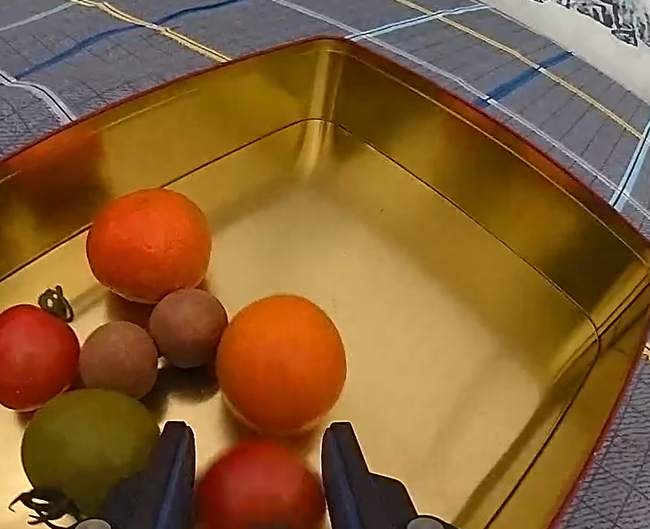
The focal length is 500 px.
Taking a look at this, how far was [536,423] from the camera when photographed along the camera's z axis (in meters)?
0.156

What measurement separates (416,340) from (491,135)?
8.7 centimetres

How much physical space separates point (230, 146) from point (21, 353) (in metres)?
0.131

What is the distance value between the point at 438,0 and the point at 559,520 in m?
0.469

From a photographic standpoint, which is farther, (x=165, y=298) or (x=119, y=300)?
(x=119, y=300)

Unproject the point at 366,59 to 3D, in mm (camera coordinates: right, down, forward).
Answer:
(20, -91, 207)

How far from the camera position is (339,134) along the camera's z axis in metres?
0.236

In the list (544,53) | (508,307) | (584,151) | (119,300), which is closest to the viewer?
(119,300)

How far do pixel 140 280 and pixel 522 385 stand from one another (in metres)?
0.135

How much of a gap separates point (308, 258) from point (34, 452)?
0.118 metres

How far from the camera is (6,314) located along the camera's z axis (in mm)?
120

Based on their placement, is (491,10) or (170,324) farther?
(491,10)

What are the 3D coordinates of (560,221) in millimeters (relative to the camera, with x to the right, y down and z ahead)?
(94, -18, 180)

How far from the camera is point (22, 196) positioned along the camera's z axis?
0.470 feet

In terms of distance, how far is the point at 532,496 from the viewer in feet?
0.375

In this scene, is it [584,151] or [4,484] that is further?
[584,151]

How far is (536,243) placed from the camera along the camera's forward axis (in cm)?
19.4

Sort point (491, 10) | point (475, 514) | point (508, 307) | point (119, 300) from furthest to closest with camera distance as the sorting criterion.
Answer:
point (491, 10), point (508, 307), point (119, 300), point (475, 514)

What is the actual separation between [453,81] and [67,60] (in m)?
0.250

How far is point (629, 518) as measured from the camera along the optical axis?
13.5cm

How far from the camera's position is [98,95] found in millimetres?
226

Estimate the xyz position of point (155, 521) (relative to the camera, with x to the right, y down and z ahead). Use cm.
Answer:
(-2.9, 4.5, 7.4)

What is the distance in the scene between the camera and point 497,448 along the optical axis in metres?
0.149
